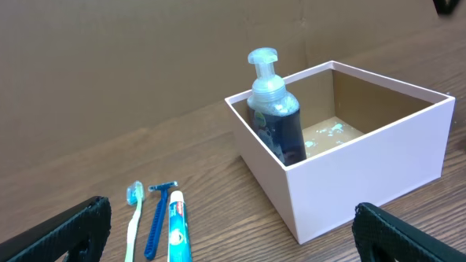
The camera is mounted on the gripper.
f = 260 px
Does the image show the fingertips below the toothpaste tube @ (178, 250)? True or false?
False.
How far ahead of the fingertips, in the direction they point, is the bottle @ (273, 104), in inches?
7.9 in more.
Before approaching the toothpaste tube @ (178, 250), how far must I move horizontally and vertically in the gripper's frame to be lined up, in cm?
Go 5.6 cm to the left and 17.0 cm down.
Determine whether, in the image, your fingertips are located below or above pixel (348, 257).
In the image, the fingertips are above pixel (348, 257).
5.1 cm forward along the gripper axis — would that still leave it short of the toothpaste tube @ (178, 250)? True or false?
true
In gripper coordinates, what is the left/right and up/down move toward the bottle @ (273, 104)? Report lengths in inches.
Aligning the claw with the bottle @ (273, 104) in the gripper's own frame takes 1.9 in to the right and 1.5 in down.
